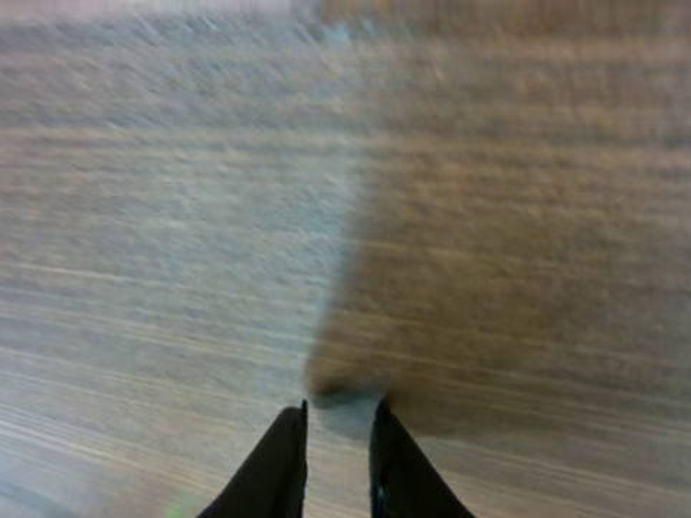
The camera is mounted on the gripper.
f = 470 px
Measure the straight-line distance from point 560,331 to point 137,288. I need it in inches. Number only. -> 3.0
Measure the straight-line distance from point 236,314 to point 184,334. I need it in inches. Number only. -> 0.7
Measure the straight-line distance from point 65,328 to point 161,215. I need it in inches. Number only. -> 2.2
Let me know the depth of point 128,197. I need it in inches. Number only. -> 3.0
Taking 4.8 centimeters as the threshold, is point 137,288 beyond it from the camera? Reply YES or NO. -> YES.
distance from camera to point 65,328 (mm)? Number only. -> 110
